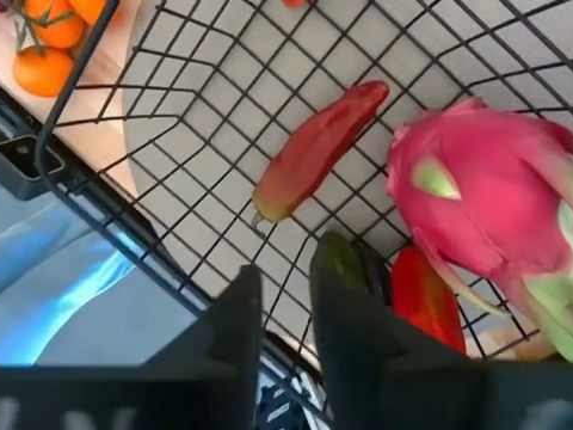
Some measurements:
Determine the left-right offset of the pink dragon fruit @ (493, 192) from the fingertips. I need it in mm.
103 mm to the right.

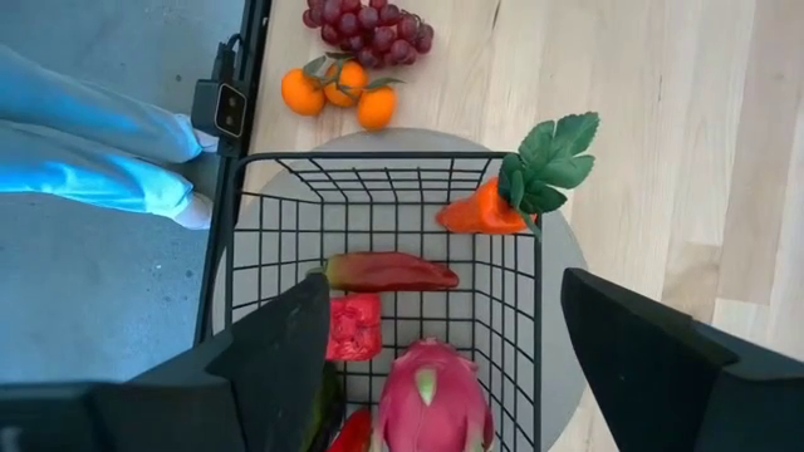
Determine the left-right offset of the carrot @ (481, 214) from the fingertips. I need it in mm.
44 mm to the right.

